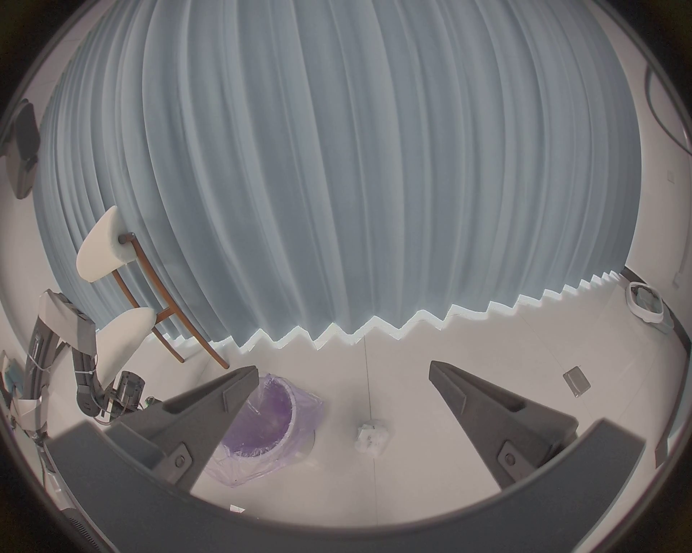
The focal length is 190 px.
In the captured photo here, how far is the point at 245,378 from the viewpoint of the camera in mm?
80

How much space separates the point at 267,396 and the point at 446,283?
70.6 cm

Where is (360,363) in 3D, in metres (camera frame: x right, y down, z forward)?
(0.061, 0.339, 0.698)

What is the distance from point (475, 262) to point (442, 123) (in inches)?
20.02

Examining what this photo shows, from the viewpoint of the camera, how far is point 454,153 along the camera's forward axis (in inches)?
17.34

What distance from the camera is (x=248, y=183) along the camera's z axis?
552 millimetres

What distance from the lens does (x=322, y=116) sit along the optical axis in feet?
1.319

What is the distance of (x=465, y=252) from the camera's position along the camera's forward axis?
0.627 m

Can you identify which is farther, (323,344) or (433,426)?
(323,344)

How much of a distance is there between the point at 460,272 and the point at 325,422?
735 millimetres

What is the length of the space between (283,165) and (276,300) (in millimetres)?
529

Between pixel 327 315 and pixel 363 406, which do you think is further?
pixel 327 315

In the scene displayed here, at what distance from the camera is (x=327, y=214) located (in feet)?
1.727

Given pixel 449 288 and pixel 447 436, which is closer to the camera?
pixel 447 436

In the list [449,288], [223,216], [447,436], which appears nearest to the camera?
[447,436]

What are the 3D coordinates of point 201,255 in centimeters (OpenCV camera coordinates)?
(-57.0, -8.7, 62.2)

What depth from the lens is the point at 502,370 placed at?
503 millimetres

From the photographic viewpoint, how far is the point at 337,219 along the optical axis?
551 millimetres

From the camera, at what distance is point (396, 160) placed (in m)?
0.443

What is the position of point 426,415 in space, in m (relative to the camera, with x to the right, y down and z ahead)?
(0.254, 0.434, 0.476)

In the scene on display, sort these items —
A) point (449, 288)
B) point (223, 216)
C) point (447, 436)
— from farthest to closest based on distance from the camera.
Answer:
point (449, 288), point (223, 216), point (447, 436)

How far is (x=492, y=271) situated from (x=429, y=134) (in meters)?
0.561

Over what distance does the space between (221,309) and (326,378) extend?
541 millimetres
